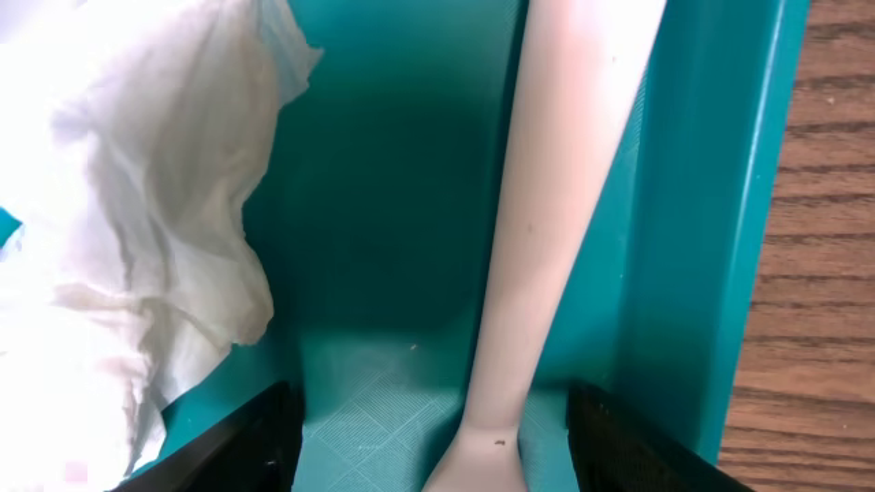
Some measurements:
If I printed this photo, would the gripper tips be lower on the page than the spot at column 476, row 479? No.
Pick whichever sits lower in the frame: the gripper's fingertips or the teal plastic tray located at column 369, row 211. The gripper's fingertips are lower in the frame.
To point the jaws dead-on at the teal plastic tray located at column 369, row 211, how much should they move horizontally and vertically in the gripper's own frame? It's 1.2 cm to the left and 4.1 cm up in the gripper's frame.
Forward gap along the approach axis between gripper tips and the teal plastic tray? Approximately 0.9 cm.
